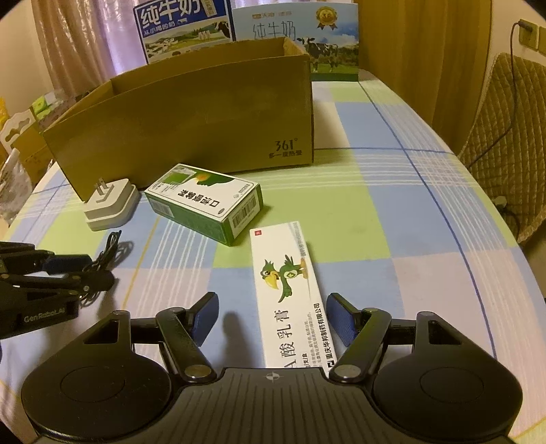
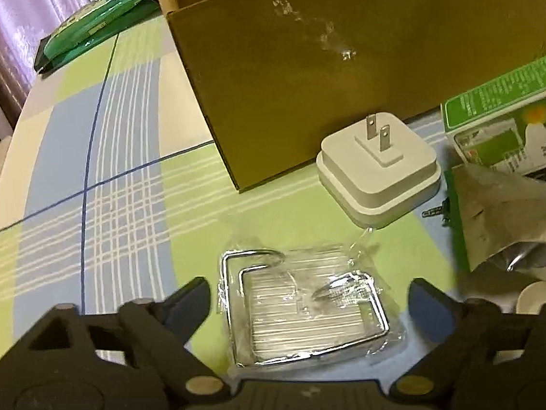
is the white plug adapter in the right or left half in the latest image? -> right
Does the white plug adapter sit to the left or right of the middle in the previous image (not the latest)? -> left
